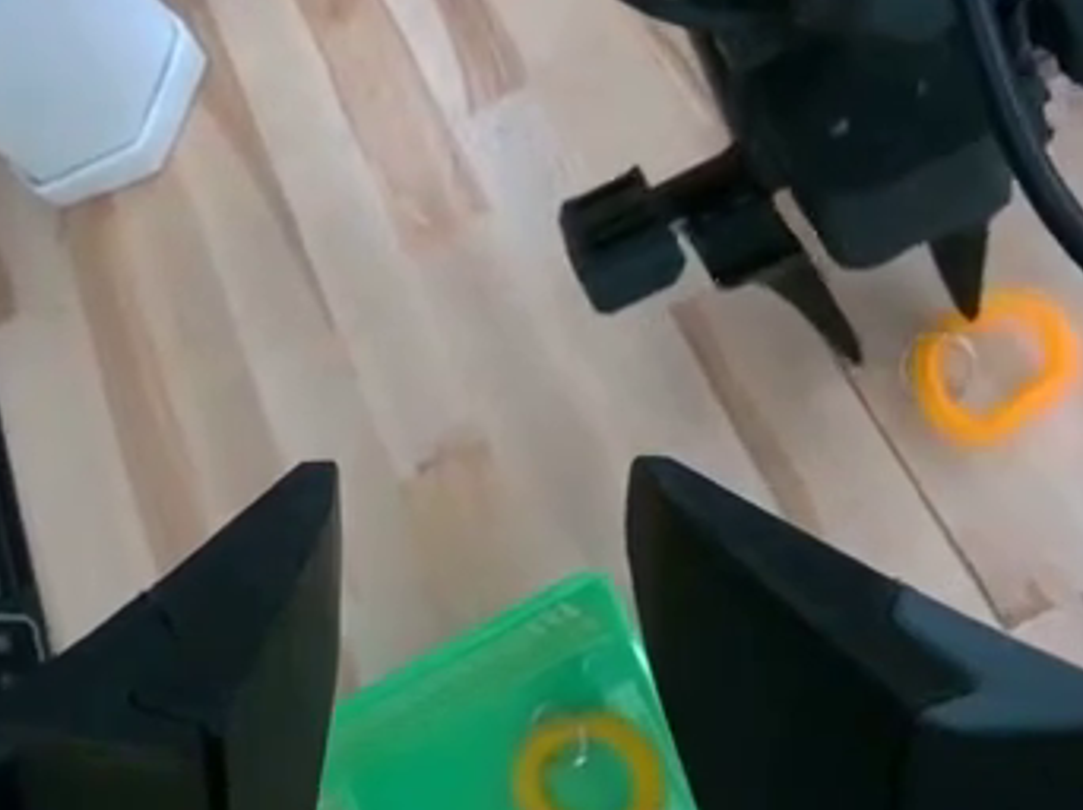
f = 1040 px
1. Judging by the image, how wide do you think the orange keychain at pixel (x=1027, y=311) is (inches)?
Somewhere near 1.6 in.
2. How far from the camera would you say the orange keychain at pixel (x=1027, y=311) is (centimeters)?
36.1 cm from the camera.
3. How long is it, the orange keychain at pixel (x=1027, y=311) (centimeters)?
It comes to about 5.8 cm.
